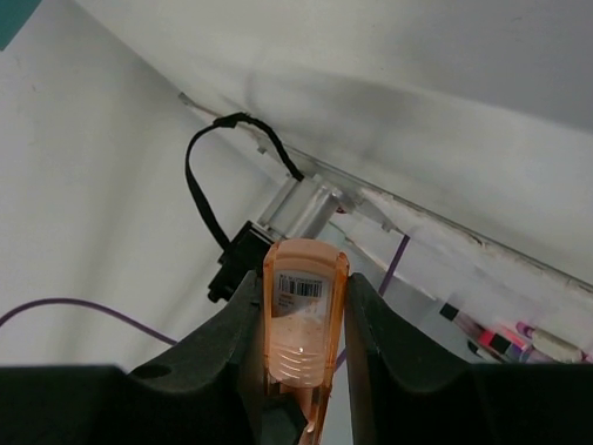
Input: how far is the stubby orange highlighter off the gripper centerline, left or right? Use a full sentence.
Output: The left-right offset of the stubby orange highlighter with respect to the end effector is 0.1cm to the left.
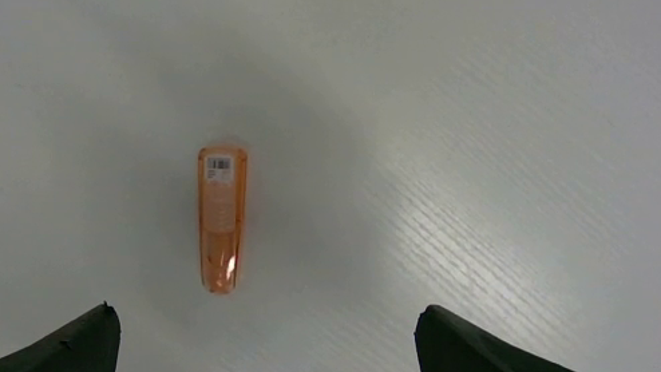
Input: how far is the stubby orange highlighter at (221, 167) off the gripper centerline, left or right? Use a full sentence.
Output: The left-right offset of the stubby orange highlighter with respect to the end effector is 2.7cm to the left.
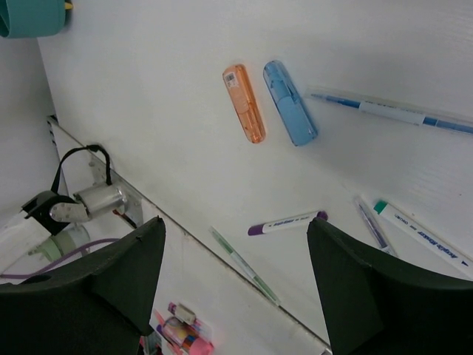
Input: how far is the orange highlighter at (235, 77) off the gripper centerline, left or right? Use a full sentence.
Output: The left-right offset of the orange highlighter at (235, 77) with respect to the end effector is 0.2cm to the left.
